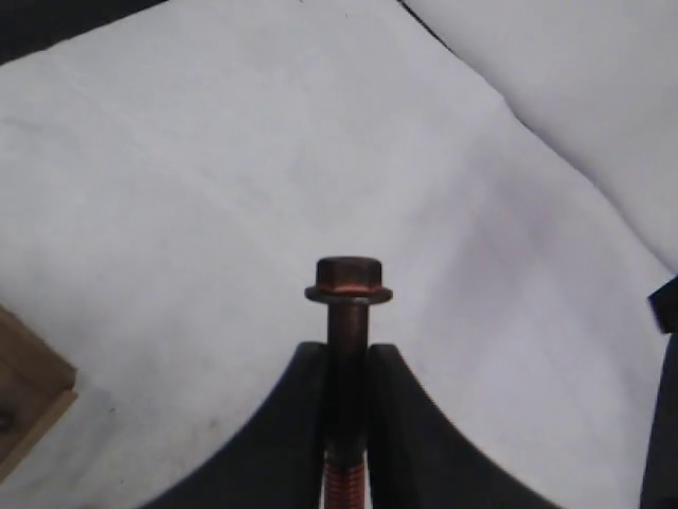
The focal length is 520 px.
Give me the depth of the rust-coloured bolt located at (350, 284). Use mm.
111 millimetres
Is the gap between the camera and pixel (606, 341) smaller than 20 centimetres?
no
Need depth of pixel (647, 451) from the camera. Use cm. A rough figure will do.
48 centimetres
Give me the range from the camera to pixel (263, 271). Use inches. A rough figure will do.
15 inches
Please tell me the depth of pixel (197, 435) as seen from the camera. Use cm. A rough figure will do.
31 centimetres
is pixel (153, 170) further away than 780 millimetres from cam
no
